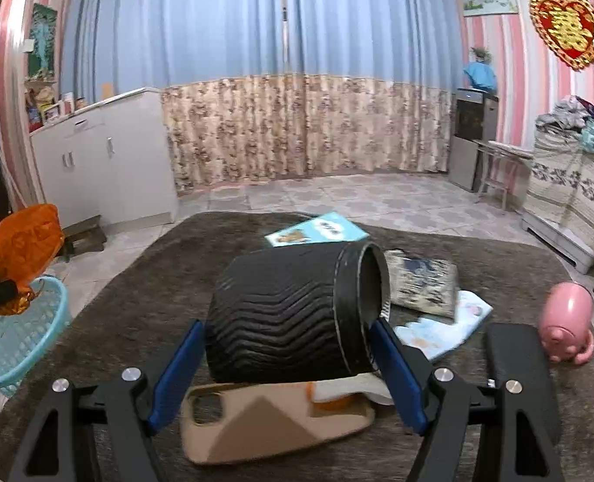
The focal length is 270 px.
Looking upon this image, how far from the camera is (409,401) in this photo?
6.3 centimetres

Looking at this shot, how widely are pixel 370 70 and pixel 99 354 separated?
2.61m

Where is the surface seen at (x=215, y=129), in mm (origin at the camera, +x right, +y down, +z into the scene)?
(-662, -929, 2014)

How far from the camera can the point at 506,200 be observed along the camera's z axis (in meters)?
1.94

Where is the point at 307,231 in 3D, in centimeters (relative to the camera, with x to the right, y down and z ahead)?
(1.3, -1.2, 33.4)

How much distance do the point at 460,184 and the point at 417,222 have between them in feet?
4.06

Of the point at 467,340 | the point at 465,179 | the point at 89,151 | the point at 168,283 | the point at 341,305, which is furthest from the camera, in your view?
the point at 465,179

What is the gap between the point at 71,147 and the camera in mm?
1191

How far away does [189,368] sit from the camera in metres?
0.08

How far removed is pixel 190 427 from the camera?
16.4 cm

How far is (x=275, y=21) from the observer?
1639 mm

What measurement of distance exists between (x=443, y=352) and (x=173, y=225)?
1.76 m

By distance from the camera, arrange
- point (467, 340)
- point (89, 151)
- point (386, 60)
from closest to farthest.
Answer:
point (467, 340)
point (89, 151)
point (386, 60)

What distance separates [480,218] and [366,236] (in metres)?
1.90

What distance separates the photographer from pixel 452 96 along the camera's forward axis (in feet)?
7.13

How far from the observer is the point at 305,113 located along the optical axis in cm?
211.0

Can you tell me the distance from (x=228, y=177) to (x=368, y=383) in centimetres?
226.3

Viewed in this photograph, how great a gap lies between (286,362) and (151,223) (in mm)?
1849

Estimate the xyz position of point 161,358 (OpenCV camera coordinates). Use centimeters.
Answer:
(-4.5, 3.9, 7.5)

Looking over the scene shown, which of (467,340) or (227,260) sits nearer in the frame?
(467,340)

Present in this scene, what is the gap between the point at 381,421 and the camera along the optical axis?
0.17 metres

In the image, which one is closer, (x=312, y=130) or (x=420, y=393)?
(x=420, y=393)
